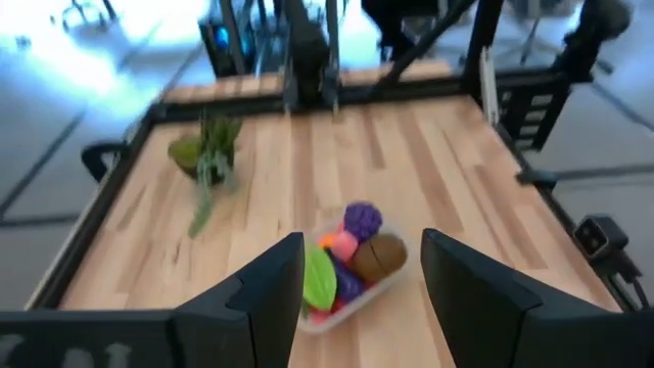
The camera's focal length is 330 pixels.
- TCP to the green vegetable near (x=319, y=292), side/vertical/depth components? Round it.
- Approximately 1 inch to the left, 7 inches down and 8 inches forward.
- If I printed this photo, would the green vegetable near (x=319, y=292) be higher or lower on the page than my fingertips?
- The green vegetable near (x=319, y=292) is lower in the photo.
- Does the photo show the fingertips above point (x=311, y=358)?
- Yes.
